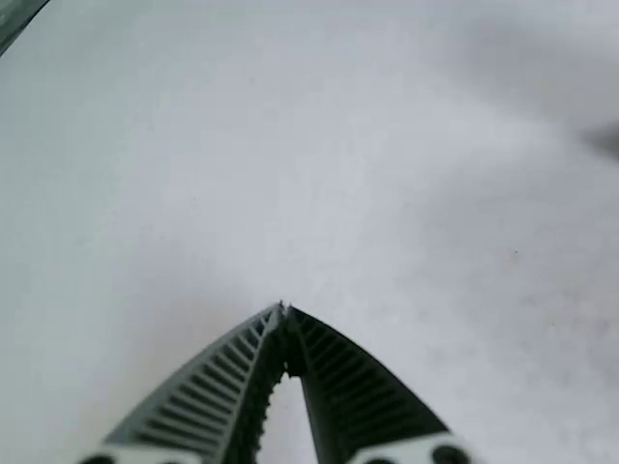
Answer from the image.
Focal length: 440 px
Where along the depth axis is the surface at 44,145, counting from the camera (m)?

0.342

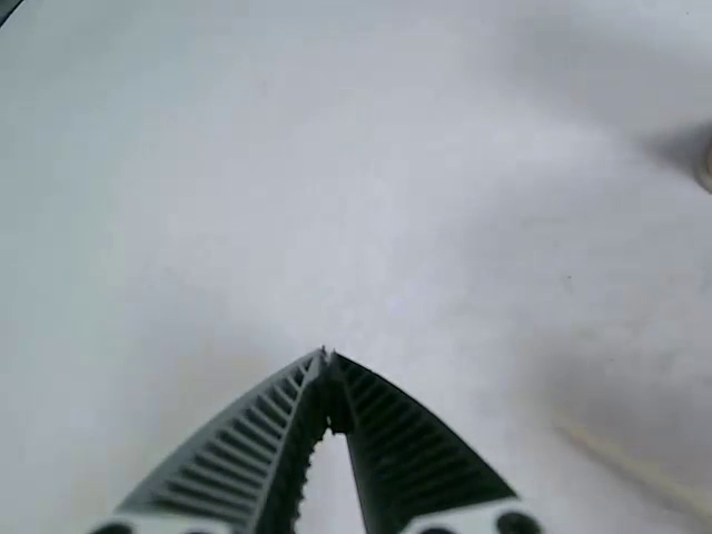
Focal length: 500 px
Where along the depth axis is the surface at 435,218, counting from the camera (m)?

0.251

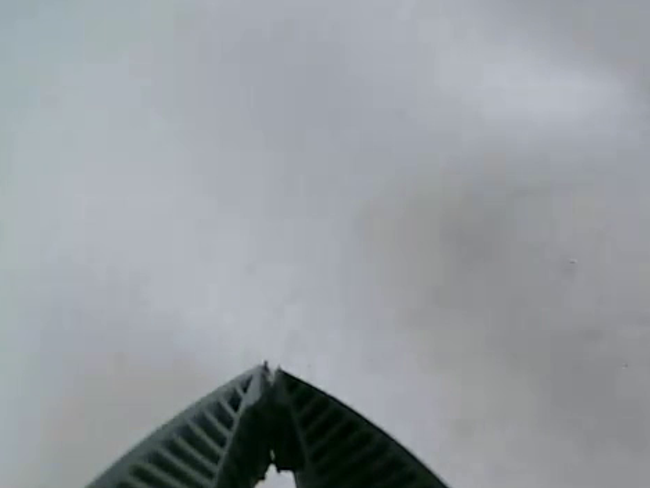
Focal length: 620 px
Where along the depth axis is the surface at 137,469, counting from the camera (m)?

0.096

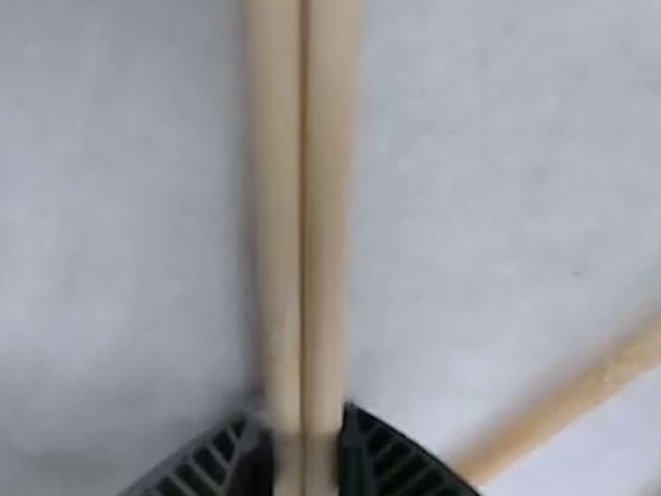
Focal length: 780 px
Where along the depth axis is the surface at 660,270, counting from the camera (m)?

0.119

